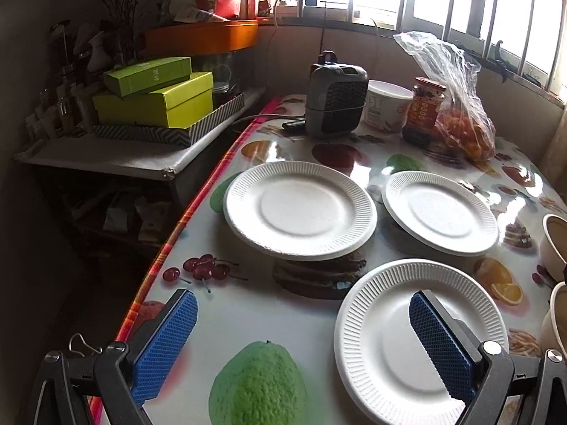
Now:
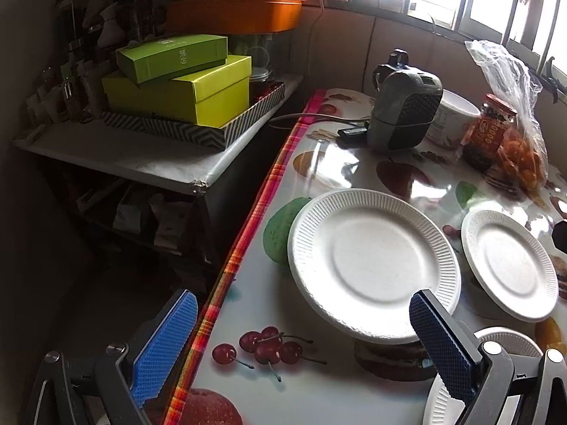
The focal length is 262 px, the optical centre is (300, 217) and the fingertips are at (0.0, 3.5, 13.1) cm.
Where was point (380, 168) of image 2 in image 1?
[316, 148]
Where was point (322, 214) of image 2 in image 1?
[254, 178]
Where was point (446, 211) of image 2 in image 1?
[377, 177]
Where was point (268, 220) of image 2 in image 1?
[215, 187]
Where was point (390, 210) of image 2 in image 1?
[314, 173]
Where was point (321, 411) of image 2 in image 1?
[241, 318]
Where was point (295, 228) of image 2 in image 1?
[230, 188]
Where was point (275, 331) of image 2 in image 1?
[210, 257]
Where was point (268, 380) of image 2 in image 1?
[201, 292]
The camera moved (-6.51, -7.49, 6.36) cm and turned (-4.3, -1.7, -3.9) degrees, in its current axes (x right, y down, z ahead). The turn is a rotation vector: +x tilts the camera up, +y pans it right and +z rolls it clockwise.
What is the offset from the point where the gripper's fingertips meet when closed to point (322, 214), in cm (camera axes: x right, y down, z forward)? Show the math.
Same point in image 1: (254, 178)
Lens distortion: small
Corrected for the turn = (254, 178) rotated by (4.3, 1.7, 3.9) degrees = (265, 155)
Shift in y = 155 - 214 = -59 px
Pixels from centre = 155 - 217 = -62 px
Depth = (focal length * move down - pixels from centre * move ahead) / shift = (262 * (-7.49) - (-62) * 6.36) / (-59) = (-1962.38 - (-394.32)) / (-59) = -1568.06 / (-59) = 26.6 cm
Right of the camera = (x - centre x) * depth / focal length = (322 - 300) * 26.6 / 262 = 2.2 cm
Down from the camera = (y - centre y) * depth / focal length = (214 - 217) * 26.6 / 262 = -0.3 cm
Offset = (right, down, depth) - fingertips = (2.2, -0.3, 26.6) - (0.0, 3.5, 13.1) = (2.2, -3.8, 13.5) cm
Between the fingers? no
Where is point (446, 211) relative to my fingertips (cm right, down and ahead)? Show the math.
Same point in image 1: (377, 177)
Lens distortion: too large to triangulate
Estimated depth ~ 30.5 cm
Right of the camera ~ 19.1 cm
Down from the camera ~ -0.8 cm
Offset = (right, down, depth) - fingertips = (19.1, -0.8, 30.5) - (0.0, 3.5, 13.1) = (19.1, -4.3, 17.4) cm
Between the fingers? no
